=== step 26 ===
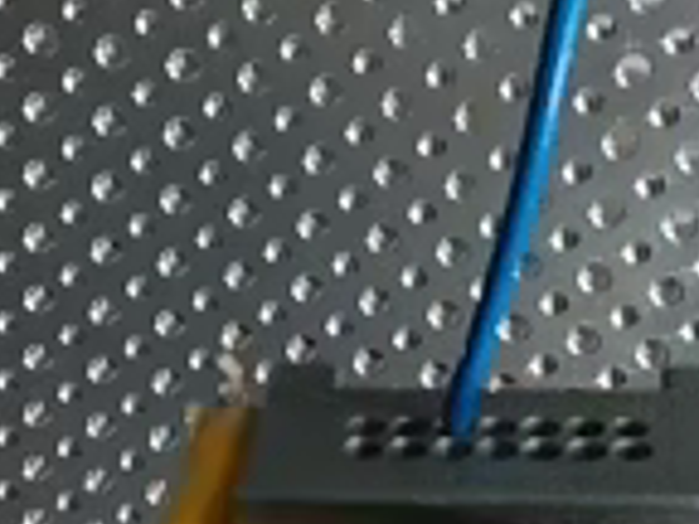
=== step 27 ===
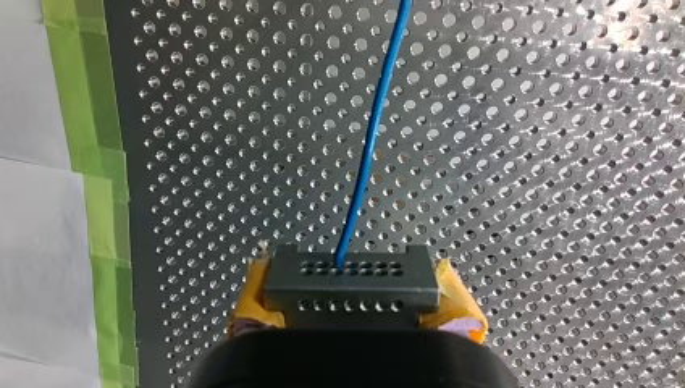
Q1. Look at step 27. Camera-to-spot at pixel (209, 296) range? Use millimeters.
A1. Relative to the camera, the spot at pixel (209, 296) sits at a depth of 458 millimeters.

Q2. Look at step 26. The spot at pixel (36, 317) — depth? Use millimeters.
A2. The spot at pixel (36, 317) lies at roughly 447 millimeters from the camera.

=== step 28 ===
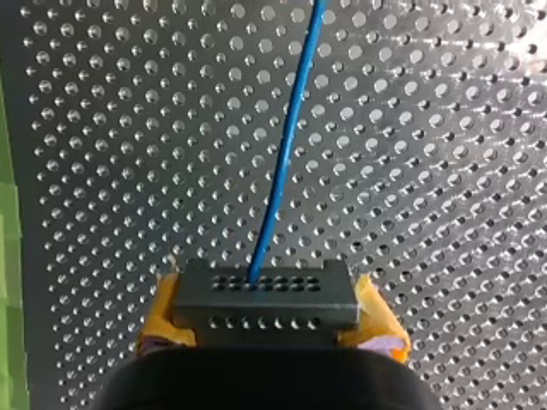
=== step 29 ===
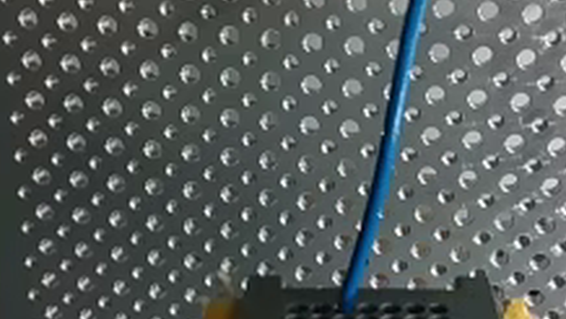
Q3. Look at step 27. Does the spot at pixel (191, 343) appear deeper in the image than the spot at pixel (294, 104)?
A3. Yes.

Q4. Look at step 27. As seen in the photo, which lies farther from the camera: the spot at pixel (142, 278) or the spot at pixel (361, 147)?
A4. Between the spot at pixel (142, 278) and the spot at pixel (361, 147), the more distant from the lens is the spot at pixel (142, 278).

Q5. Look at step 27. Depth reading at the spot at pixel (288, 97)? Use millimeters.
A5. The spot at pixel (288, 97) sits 373 millimeters from the camera.

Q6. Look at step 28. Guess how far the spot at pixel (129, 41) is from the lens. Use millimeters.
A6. The distance from the camera to the spot at pixel (129, 41) comes out to 360 millimeters.

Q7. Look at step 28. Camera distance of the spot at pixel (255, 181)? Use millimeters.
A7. The distance from the camera to the spot at pixel (255, 181) comes out to 387 millimeters.

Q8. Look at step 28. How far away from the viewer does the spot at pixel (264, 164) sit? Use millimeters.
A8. The spot at pixel (264, 164) appears at a camera distance of 381 millimeters.

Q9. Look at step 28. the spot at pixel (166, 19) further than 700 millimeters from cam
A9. No.

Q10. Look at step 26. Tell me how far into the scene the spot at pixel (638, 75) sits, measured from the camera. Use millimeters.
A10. The spot at pixel (638, 75) has a depth from the camera of 376 millimeters.

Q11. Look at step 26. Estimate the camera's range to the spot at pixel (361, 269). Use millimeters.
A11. The range from the camera to the spot at pixel (361, 269) is 416 millimeters.

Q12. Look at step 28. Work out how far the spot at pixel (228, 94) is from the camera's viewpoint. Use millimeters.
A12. The distance between the lens and the spot at pixel (228, 94) is 366 millimeters.

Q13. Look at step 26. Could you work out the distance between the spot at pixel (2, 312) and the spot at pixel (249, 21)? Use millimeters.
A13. Going straight from the spot at pixel (2, 312) to the spot at pixel (249, 21) covers 124 millimeters.

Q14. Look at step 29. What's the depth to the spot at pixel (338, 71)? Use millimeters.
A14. The range from the camera to the spot at pixel (338, 71) is 376 millimeters.

